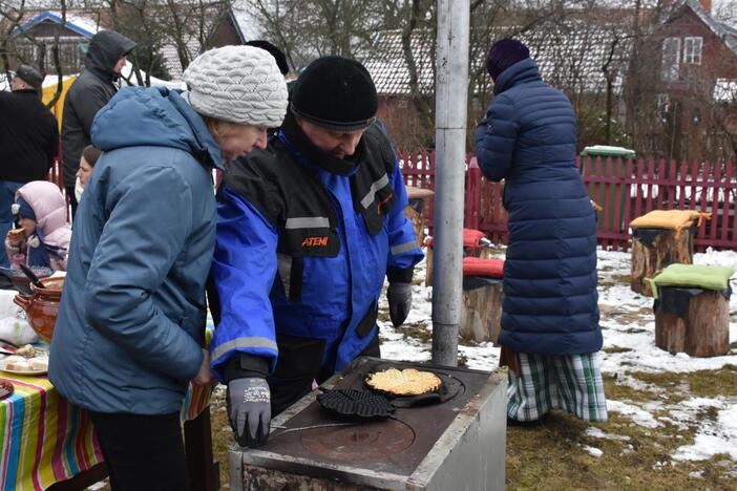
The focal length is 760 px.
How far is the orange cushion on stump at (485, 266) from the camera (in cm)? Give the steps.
Endpoints: (462, 266), (503, 269)
True size ≈ 29.6 cm
Apparent size = √((503 − 462)² + (269 − 266)²) = 41 px
Distance from the camera = focal length × true size / apparent size = 760 × 29.6 / 41 = 548.7 cm
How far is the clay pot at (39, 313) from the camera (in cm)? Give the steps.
Endpoints: (50, 276), (50, 343)
True size ≈ 21.2 cm
Apparent size = 343 − 276 = 67 px
Distance from the camera = focal length × true size / apparent size = 760 × 21.2 / 67 = 240.5 cm
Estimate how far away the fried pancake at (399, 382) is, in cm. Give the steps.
Endpoints: (365, 381), (441, 383)
True size ≈ 23.0 cm
Apparent size = √((441 − 365)² + (383 − 381)²) = 76 px
Distance from the camera = focal length × true size / apparent size = 760 × 23.0 / 76 = 230.0 cm
